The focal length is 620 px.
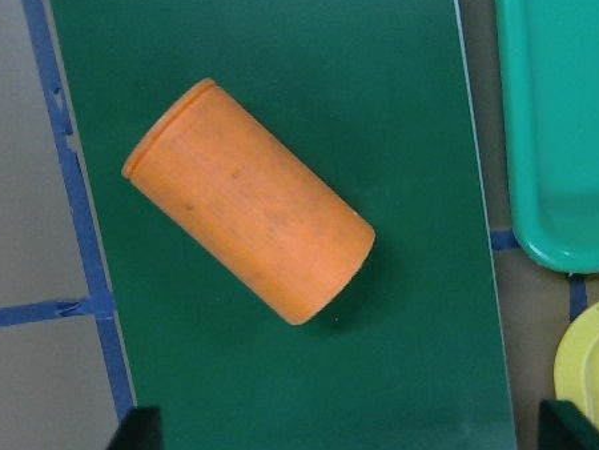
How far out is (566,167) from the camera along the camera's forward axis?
29.9 cm

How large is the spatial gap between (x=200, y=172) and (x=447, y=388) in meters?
0.13

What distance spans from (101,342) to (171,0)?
0.18 m

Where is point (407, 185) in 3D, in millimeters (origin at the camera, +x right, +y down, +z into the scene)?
(41, -15, 234)

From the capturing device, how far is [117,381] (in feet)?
1.07

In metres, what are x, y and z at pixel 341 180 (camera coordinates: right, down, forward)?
(0.016, -0.017, 0.235)

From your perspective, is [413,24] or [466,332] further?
[466,332]

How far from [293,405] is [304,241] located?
82mm

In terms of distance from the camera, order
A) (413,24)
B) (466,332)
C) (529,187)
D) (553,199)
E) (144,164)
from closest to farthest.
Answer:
(144,164), (413,24), (466,332), (529,187), (553,199)

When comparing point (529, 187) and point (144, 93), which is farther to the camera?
point (529, 187)

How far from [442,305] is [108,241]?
13.2 cm

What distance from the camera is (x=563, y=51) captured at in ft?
0.95

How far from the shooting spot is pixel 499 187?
0.30 meters

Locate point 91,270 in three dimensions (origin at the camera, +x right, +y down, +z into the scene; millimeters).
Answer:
(-106, 23, 317)

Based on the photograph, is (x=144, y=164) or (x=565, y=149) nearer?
(x=144, y=164)

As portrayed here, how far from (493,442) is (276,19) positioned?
186mm

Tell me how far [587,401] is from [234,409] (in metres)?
0.17

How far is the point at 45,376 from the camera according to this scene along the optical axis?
32.8 centimetres

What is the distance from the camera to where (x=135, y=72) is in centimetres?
23.0

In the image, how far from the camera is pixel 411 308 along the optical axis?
0.24m

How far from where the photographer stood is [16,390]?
1.083 feet

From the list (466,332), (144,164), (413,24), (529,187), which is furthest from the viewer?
(529,187)

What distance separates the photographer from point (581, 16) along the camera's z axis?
0.29 metres
